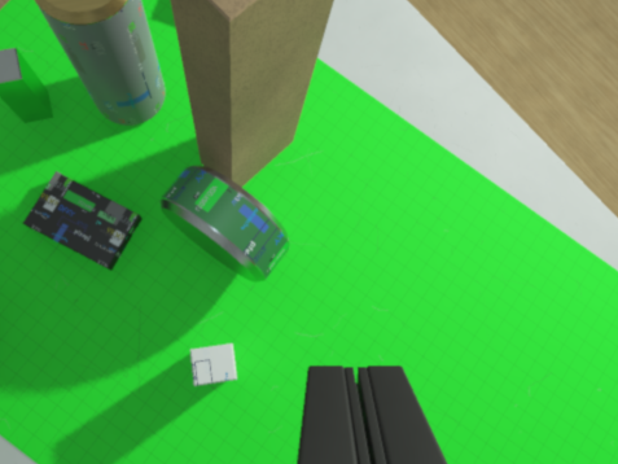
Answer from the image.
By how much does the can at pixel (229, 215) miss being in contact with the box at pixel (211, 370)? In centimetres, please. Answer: Approx. 4.2 centimetres
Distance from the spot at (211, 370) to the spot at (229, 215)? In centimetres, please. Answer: Approx. 9.3 centimetres
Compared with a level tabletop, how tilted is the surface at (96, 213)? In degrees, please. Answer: Approx. 0°
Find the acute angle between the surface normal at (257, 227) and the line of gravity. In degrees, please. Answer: Approx. 30°
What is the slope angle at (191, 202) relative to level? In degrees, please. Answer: Approx. 26°
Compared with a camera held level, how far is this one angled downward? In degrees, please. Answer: Approx. 75°
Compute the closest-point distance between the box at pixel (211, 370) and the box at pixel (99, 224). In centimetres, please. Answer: Approx. 8.2 centimetres
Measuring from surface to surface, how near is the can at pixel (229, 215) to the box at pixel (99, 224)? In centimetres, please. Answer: Approx. 2.5 centimetres
